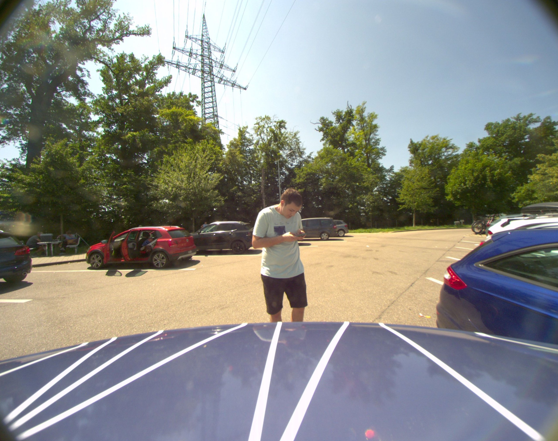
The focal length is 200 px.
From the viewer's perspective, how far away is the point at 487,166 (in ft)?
79.1

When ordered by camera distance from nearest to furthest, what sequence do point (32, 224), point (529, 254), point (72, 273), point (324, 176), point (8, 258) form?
1. point (529, 254)
2. point (8, 258)
3. point (72, 273)
4. point (32, 224)
5. point (324, 176)

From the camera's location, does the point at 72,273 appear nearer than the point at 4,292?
No

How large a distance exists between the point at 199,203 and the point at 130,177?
991cm

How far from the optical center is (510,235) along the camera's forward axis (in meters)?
3.51

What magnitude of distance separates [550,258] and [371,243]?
42.0ft

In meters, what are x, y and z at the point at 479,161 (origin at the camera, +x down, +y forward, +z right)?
(-7.58, 25.48, 25.92)

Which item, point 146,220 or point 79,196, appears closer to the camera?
point 79,196

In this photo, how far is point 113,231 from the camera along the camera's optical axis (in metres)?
19.0

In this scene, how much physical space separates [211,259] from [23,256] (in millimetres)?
5414

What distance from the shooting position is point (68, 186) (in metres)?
11.8

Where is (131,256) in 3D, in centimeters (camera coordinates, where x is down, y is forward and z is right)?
(120, 669, -498)

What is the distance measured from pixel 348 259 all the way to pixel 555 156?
18.1 meters

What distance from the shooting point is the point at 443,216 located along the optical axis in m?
37.2

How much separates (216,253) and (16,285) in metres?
6.56

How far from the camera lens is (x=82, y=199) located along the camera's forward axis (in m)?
12.4

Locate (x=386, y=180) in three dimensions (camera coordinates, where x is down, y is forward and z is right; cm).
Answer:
(-736, 3671, 1989)

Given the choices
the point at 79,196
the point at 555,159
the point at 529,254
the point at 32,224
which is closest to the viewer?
the point at 529,254

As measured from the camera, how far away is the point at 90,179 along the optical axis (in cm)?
1283

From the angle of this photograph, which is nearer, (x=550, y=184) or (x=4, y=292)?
(x=4, y=292)

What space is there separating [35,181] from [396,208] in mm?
40966

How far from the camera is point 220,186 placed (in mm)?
23914

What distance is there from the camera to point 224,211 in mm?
23057
